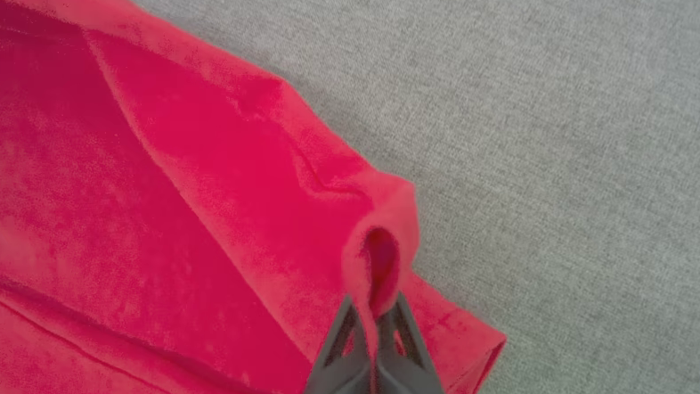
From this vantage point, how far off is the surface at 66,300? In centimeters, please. 17.1 cm.
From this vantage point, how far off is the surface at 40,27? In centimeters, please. 20.2 cm.
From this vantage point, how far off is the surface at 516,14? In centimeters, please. 19.8 cm.
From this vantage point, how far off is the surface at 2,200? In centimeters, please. 18.4 cm.
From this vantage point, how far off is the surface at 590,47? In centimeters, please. 19.1 cm.
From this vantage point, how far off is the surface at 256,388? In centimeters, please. 15.5 cm.
